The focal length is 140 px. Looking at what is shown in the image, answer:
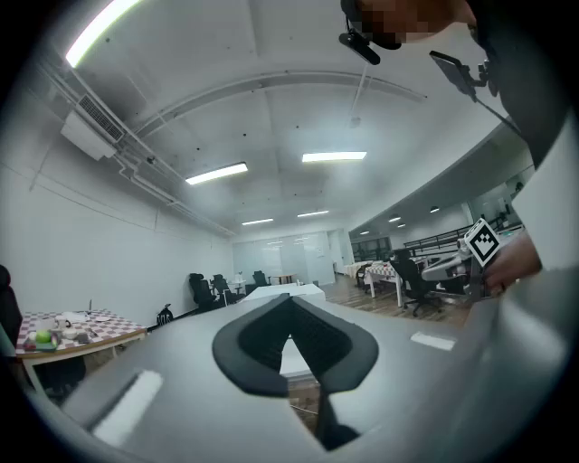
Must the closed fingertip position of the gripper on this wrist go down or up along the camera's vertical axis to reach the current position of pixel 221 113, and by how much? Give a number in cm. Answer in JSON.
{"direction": "up", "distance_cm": 217.8}

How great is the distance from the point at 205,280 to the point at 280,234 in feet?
13.299

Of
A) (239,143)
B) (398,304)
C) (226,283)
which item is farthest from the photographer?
(226,283)

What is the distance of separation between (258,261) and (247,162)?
4.487m

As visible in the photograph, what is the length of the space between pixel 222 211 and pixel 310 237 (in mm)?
4244

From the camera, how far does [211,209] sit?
201.50 inches

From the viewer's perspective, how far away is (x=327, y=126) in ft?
8.264

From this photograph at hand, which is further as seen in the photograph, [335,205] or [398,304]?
[335,205]

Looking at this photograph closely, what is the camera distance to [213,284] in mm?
3517

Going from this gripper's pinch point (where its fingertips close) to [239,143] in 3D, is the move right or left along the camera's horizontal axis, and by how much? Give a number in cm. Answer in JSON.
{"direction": "left", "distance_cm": 115.4}

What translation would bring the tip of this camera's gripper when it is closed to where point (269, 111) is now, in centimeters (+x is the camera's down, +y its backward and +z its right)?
(-226.4, -195.9, -39.8)

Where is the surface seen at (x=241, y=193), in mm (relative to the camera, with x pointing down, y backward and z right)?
(-1352, -4906, -1847)

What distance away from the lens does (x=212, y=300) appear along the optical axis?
9.751ft

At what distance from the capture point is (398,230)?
20.151 ft

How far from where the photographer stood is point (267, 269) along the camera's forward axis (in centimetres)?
622.1

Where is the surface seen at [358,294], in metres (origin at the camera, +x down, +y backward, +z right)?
(1.910, -3.561, 2.021)

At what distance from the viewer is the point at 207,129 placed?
6.979 ft

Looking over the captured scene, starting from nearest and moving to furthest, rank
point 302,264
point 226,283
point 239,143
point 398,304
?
point 398,304 < point 239,143 < point 226,283 < point 302,264

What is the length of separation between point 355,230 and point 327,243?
4.658 ft

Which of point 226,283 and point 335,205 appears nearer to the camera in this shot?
point 226,283

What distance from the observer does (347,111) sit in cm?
213.6

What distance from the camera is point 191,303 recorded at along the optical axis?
3.243 m

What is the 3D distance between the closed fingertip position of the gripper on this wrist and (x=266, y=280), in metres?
6.497

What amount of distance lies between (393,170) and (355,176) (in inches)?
70.50

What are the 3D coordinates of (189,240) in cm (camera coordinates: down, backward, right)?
(33.1, -376.7, -319.1)

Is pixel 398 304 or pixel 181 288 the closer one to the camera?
pixel 398 304

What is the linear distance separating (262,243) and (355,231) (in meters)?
4.452
